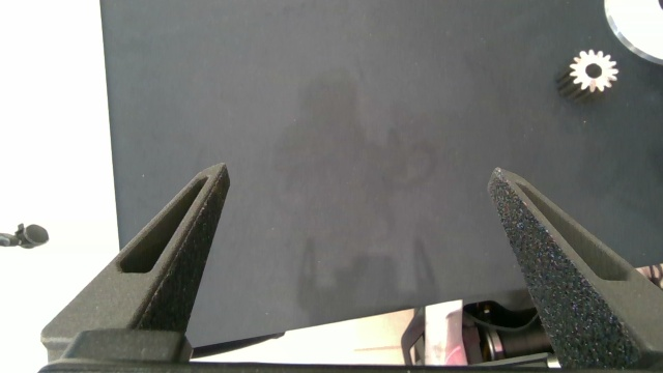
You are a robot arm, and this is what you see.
[INFO] width across the gear @ <591, 76> (metres): 0.037
